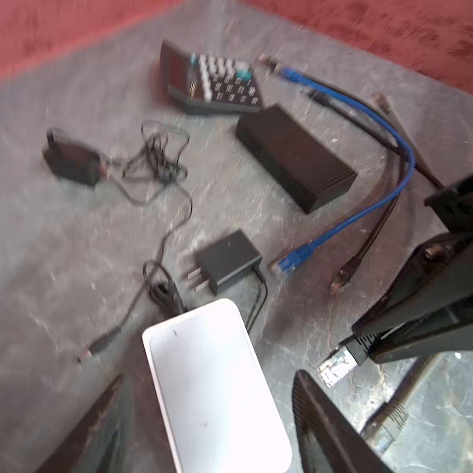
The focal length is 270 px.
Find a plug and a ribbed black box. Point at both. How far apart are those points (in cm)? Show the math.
Plug: pixel (73, 161), depth: about 27.1 cm
Ribbed black box: pixel (307, 170), depth: about 29.3 cm
Gap across the image: about 24.5 cm
Depth gap = 29.3 - 27.1 = 2.2 cm
Total distance = sqrt(gap across the image^2 + depth gap^2) = sqrt(24.5^2 + 2.2^2) = 24.6 cm
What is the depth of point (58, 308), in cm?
22.7
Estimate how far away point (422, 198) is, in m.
0.318
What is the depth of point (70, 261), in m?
0.250
